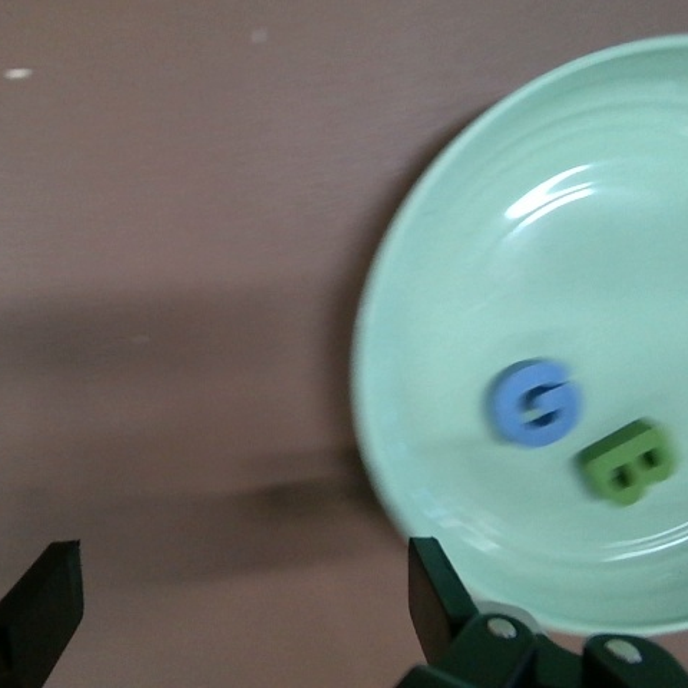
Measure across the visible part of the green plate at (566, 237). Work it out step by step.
Physical size ≈ 18.3 cm
Opposite edges: (544, 76), (544, 624)
Size in pixels = 624 - 76 = 548 px
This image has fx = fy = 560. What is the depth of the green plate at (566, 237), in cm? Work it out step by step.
Depth = focal length * physical size / size in pixels = 560 * 18.3 / 548 = 18.7 cm
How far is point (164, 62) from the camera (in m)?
0.184
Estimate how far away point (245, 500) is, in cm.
21.1
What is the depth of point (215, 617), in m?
0.220
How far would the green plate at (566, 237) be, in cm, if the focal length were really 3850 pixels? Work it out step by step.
Depth = focal length * physical size / size in pixels = 3850 * 18.3 / 548 = 128.6 cm
